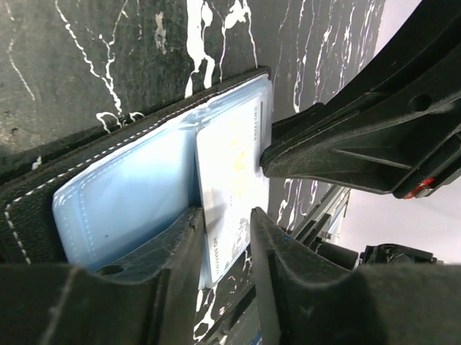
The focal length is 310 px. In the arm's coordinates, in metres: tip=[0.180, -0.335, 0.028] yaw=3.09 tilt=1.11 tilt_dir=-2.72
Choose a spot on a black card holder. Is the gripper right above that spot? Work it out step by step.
Black card holder: at (19, 215)
Going straight down, the gripper lands at: (220, 210)
Gap right in the picture: about -0.081 m
Gap up in the picture: about 0.042 m
Picture right, in the arm's axes = (cos(yaw), sin(yaw)) = (cos(3.09), sin(3.09)) = (-0.999, 0.052)
Picture up, in the arm's axes = (-sin(yaw), cos(yaw)) = (-0.052, -0.999)
Move = gap right * picture right + gap up * picture up = -0.081 * (-0.999, 0.052) + 0.042 * (-0.052, -0.999) = (0.079, -0.046) m
Goal = tip + move = (0.180, -0.335) + (0.079, -0.046) = (0.259, -0.381) m
Distance to move = sqrt(0.079^2 + (-0.046)^2) = 0.091 m
Lined up (within 0.02 m)? 0.091 >= 0.02, so no
